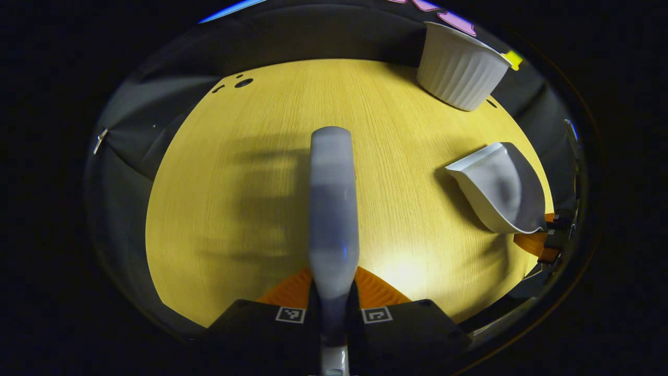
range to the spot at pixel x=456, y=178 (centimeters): 15.6
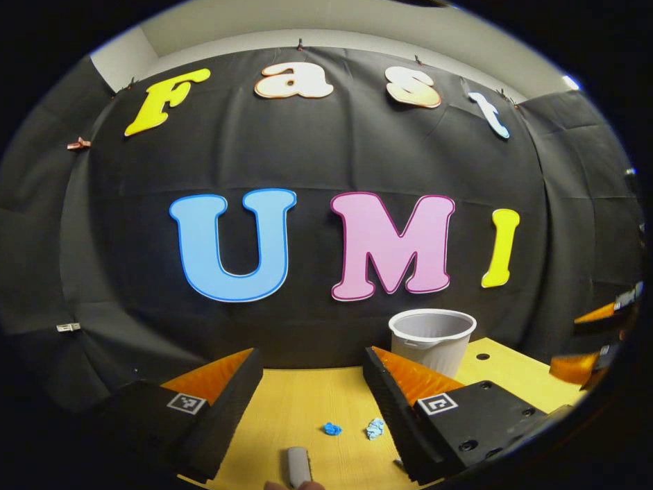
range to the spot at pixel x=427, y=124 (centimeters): 52.6
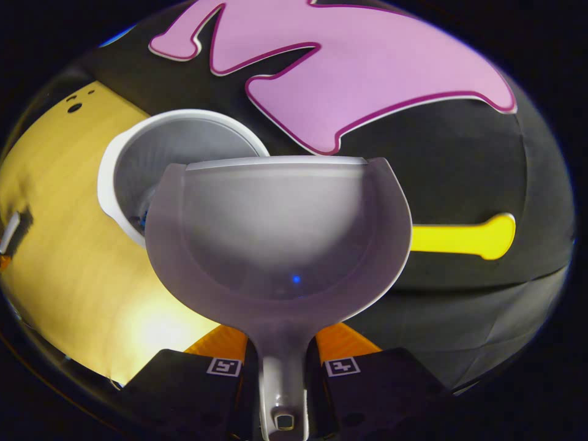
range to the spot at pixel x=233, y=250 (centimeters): 15.5
